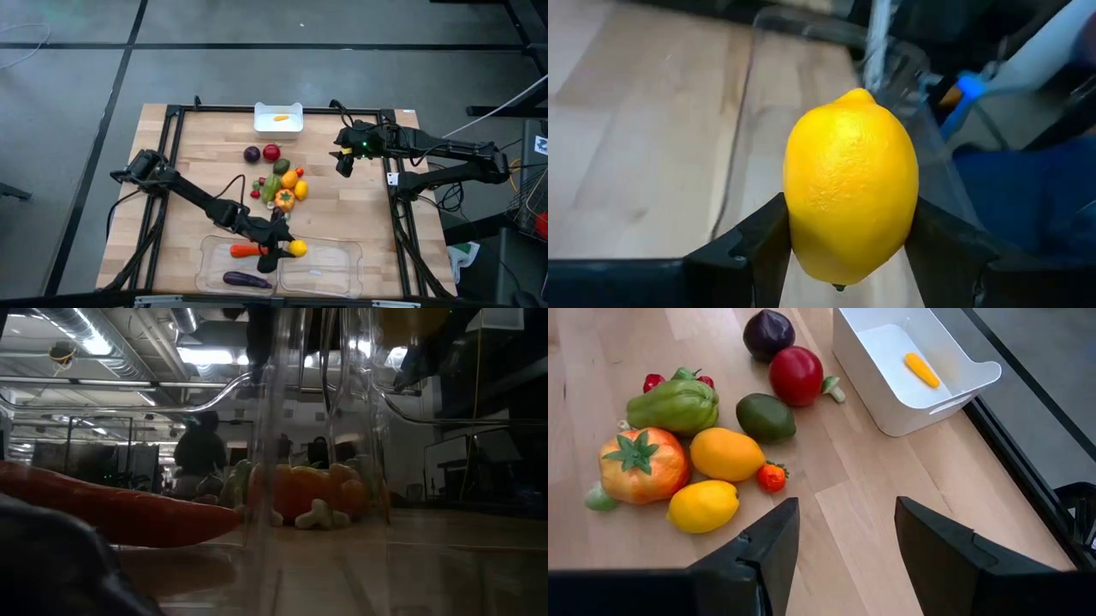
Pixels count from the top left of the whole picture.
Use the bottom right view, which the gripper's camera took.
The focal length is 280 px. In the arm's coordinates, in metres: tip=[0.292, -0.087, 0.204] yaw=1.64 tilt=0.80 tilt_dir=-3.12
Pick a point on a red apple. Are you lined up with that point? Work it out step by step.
Red apple: at (796, 374)
Where the gripper would land if it went straight down: (821, 562)
Gap right in the picture ≈ -0.033 m
Gap up in the picture ≈ 0.203 m
Picture right, in the arm's axes = (cos(yaw), sin(yaw)) = (cos(1.64), sin(1.64)) = (-0.069, 0.998)
Picture up, in the arm's axes = (-sin(yaw), cos(yaw)) = (-0.998, -0.069)
Move = gap right × picture right + gap up × picture up = -0.033 × (-0.069, 0.998) + 0.203 × (-0.998, -0.069) = (-0.200, -0.047) m
New position = tip + move = (0.292, -0.087) + (-0.200, -0.047) = (0.092, -0.134) m
Distance to move = √((-0.200)² + (-0.047)²) = 0.205 m
Lined up (within 0.02 m)? 0.205 ≥ 0.02, so no
